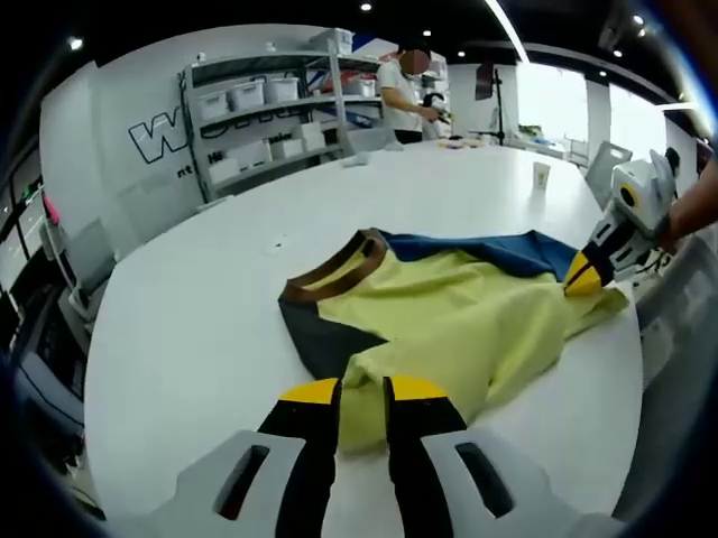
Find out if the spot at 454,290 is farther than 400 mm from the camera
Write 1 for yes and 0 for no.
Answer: 0
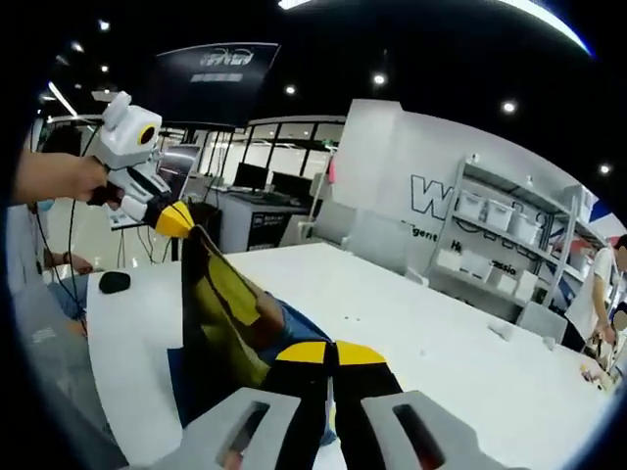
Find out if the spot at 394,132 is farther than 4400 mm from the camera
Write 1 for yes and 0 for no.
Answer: 0
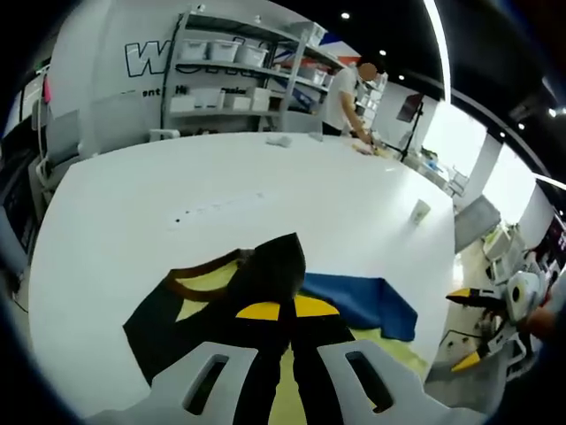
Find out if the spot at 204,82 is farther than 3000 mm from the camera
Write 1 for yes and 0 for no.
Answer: 0
